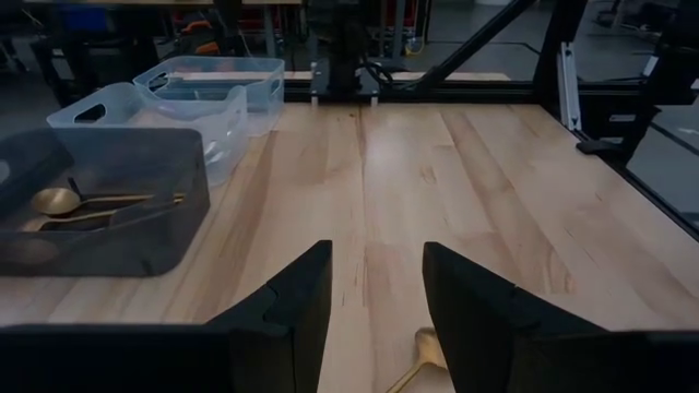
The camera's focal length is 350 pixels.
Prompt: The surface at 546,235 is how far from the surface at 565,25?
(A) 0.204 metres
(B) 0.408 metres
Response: B

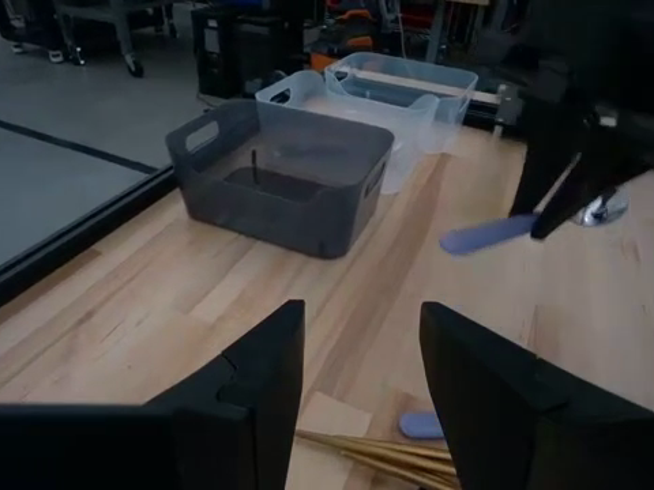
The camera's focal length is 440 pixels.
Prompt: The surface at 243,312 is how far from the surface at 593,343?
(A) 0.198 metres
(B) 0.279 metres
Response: B

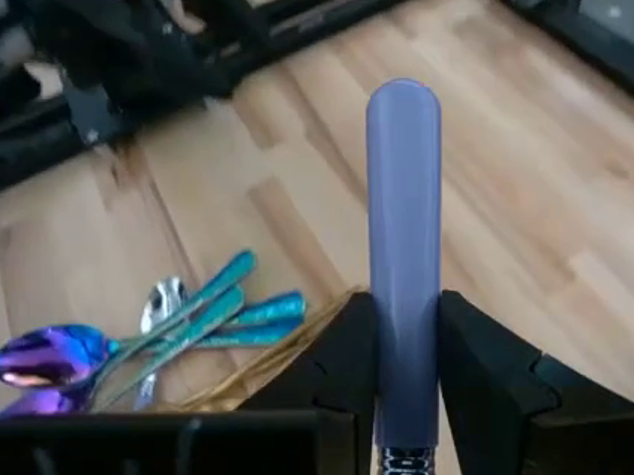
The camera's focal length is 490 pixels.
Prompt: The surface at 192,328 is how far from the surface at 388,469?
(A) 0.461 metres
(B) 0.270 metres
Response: B

